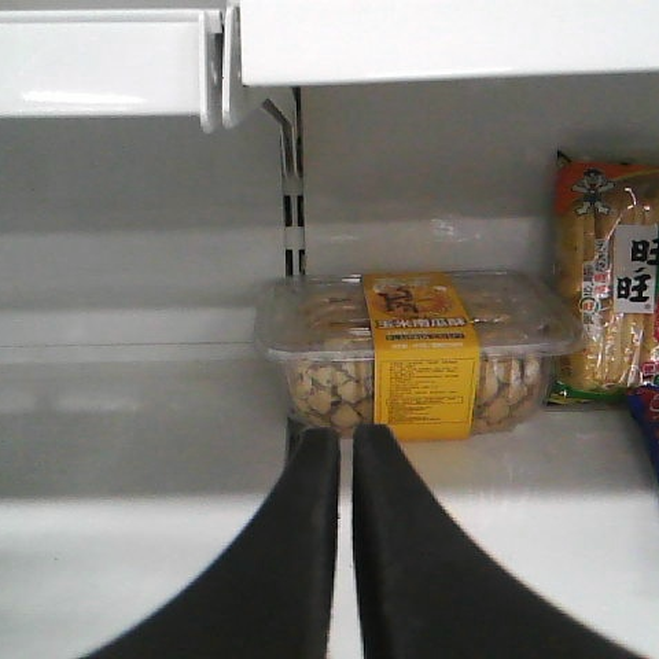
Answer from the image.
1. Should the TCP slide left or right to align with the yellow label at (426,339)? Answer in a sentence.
To line up with the yellow label at (426,339), the gripper must shift right.
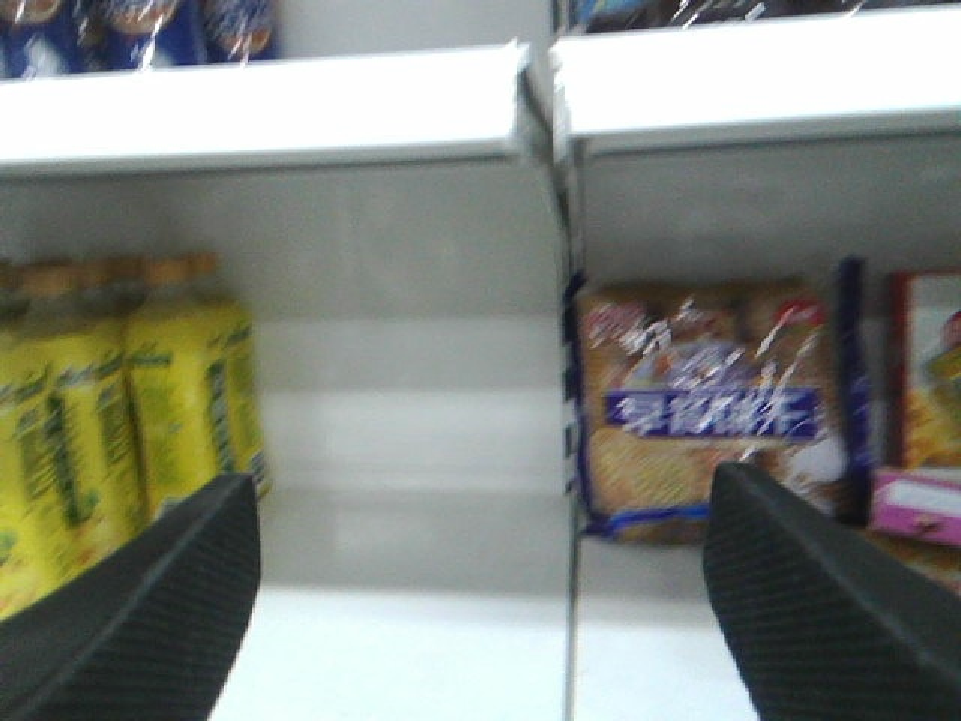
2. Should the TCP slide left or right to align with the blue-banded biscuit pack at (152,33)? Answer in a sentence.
To line up with the blue-banded biscuit pack at (152,33), the gripper must shift left.
